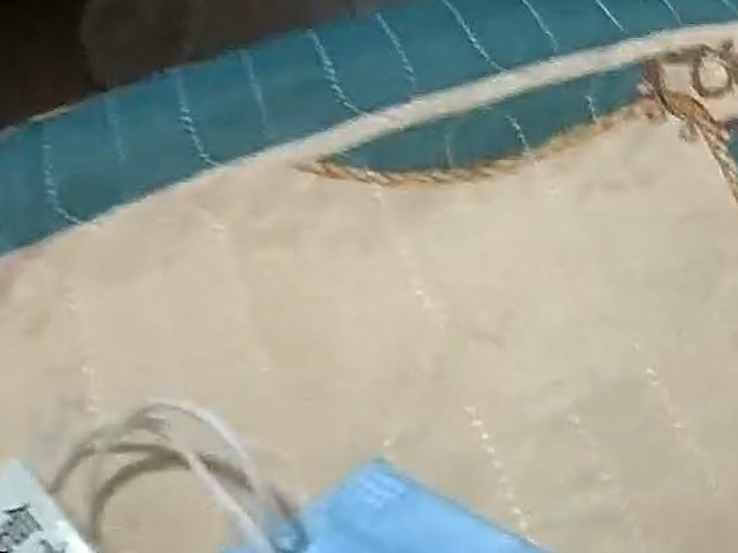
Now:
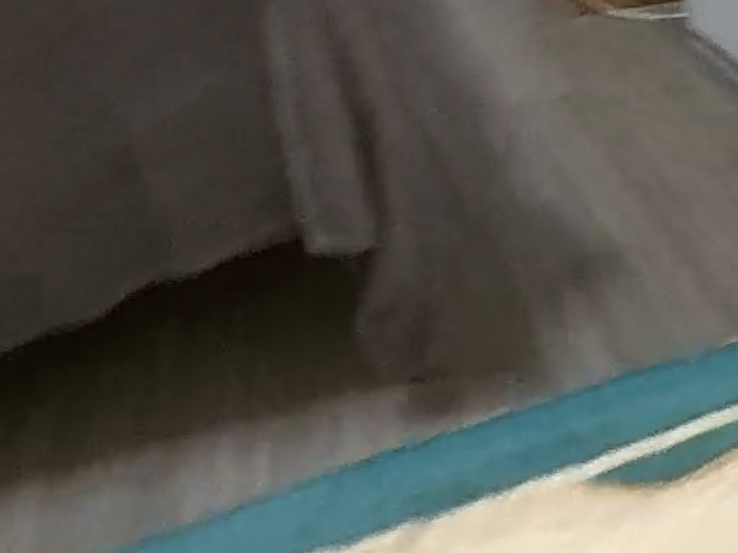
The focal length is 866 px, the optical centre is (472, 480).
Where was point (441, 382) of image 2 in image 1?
hidden
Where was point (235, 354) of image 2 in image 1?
out of view
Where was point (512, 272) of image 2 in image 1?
out of view
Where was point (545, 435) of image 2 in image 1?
[253, 89]
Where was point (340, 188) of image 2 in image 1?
out of view
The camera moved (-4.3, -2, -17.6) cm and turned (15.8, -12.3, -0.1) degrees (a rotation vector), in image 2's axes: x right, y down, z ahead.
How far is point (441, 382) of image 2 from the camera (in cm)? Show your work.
Same point in image 1: hidden, so can't triangulate
Estimated depth ≈ 81.1 cm
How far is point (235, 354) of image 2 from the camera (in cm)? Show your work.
Same point in image 1: out of view, so can't triangulate
Estimated depth ≈ 90.2 cm
